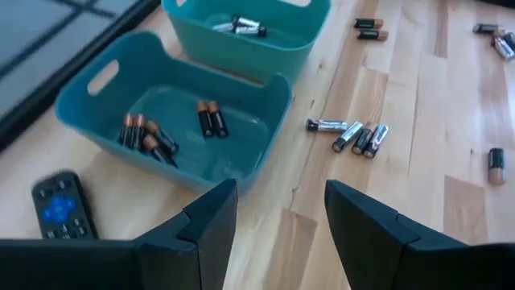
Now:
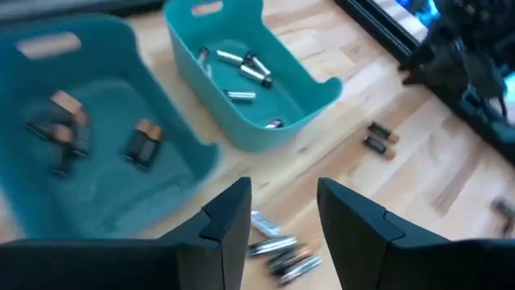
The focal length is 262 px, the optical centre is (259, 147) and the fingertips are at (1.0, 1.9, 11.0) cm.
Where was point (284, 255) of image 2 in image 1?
[361, 135]
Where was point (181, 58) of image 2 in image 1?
[193, 38]
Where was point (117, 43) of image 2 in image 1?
[146, 51]
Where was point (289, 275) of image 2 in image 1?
[374, 146]
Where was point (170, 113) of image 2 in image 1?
[219, 83]
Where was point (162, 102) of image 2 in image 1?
[208, 78]
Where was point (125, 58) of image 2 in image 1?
[157, 63]
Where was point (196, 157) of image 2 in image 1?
[255, 106]
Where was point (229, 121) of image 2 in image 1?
[262, 60]
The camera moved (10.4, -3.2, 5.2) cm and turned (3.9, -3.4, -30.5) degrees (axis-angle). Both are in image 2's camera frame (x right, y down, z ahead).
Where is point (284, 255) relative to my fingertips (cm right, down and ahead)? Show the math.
Same point in image 1: (361, 135)
Lens distortion: small
Corrected for the turn = (361, 135) rotated by (-3.9, 3.4, 30.5) degrees = (366, 211)
Parallax in x = 366 - 284 = 82 px
Pixels from centre = 366 - 259 = 107 px
Depth = (focal length * move right - pixels from centre * move ahead) / parallax = (262 * 10.4 - 107 * 5.2) / 82 = (2724.8 - 556.4) / 82 = 2168.4 / 82 = 26.4 cm
Right of the camera = (x - centre x) * depth / focal length = (284 - 259) * 26.4 / 262 = 2.5 cm
Down from the camera = (y - centre y) * depth / focal length = (255 - 147) * 26.4 / 262 = 10.9 cm
From the fingertips = (right, down, depth) - fingertips = (2.5, 10.9, 26.4) - (1.0, 1.9, 11.0) = (1.5, 9.0, 15.4) cm
Between the fingers? no
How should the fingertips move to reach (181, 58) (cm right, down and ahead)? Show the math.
Same point in image 1: (193, 38)
Lens distortion: small
Corrected for the turn = (193, 38) rotated by (-3.9, 3.4, 30.5) degrees = (268, 45)
Parallax in x = 268 - 181 = 87 px
Pixels from centre = 268 - 259 = 9 px
Depth = (focal length * move right - pixels from centre * move ahead) / parallax = (262 * 10.4 - 9 * 5.2) / 87 = (2724.8 - 46.8) / 87 = 2678 / 87 = 30.8 cm
Right of the camera ~ -9.3 cm
Down from the camera ~ -10.5 cm
From the fingertips = (right, down, depth) - fingertips = (-9.3, -10.5, 30.8) - (1.0, 1.9, 11.0) = (-10.3, -12.4, 19.8) cm
Between the fingers? no
